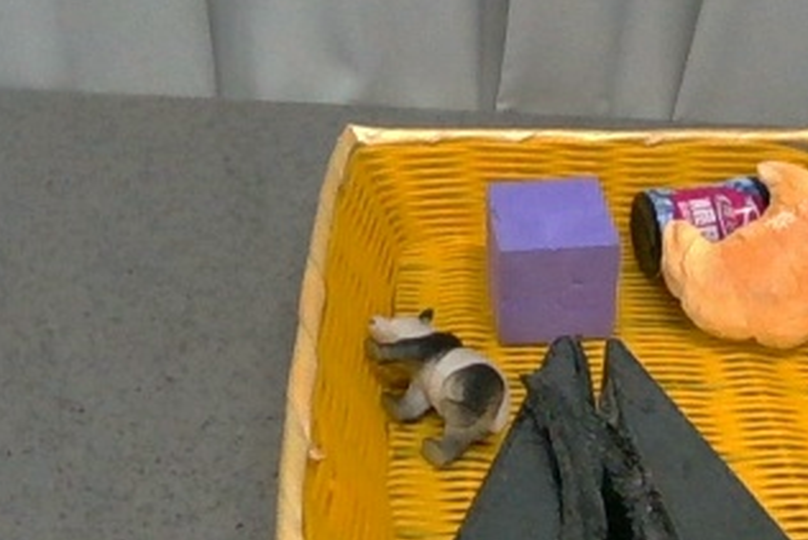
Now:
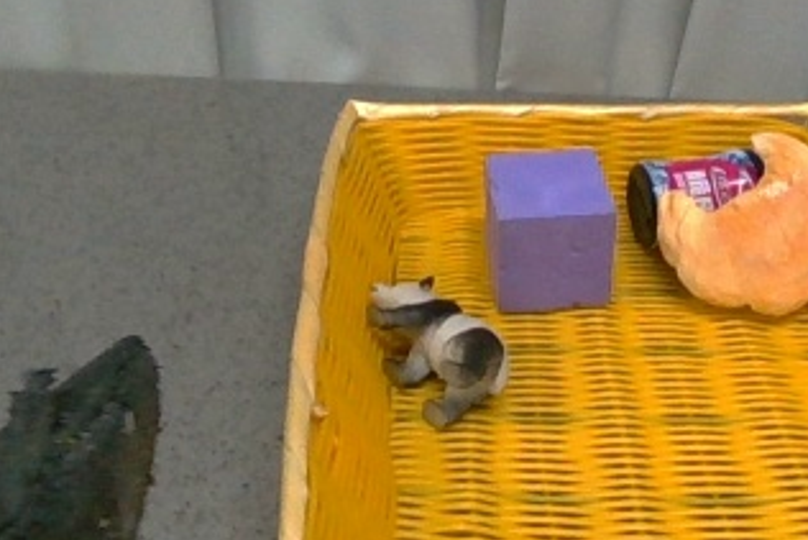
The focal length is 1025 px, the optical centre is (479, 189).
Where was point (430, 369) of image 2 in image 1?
[429, 405]
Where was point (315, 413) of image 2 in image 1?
[311, 456]
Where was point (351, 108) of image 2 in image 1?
[350, 133]
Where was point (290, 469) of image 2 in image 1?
[284, 517]
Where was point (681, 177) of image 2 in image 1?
[686, 206]
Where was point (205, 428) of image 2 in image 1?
[199, 465]
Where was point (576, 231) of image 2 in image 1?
[579, 263]
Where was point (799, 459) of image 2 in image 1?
[806, 499]
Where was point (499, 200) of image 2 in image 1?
[501, 231]
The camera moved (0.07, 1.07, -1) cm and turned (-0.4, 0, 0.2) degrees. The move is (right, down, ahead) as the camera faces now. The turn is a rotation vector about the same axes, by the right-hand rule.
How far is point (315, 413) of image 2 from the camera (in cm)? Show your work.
Same point in image 1: (311, 456)
Lens distortion: small
With the camera's turn undone = (311, 456) rotated by (0.4, 0, -0.2) degrees = (312, 449)
Parallax in y = 449 - 413 = 36 px
Pixels from centre = 449 - 189 = 260 px
Depth = (focal length × move down - pixels from centre × move ahead) / parallax = (1025 × 1.07 - 260 × (-1)) / 36 = (1096.75 - (-260)) / 36 = 1356.75 / 36 = 37.7 cm
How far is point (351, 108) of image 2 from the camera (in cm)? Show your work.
Same point in image 1: (350, 133)
Lens distortion: small
With the camera's turn undone = (350, 133) rotated by (0.4, 0, -0.2) degrees = (350, 126)
Parallax in y = 126 - 108 = 18 px
Pixels from centre = 126 - 189 = -63 px
Depth = (focal length × move down - pixels from centre × move ahead) / parallax = (1025 × 1.07 - (-63) × (-1)) / 18 = (1096.75 - 63) / 18 = 1033.75 / 18 = 57.4 cm
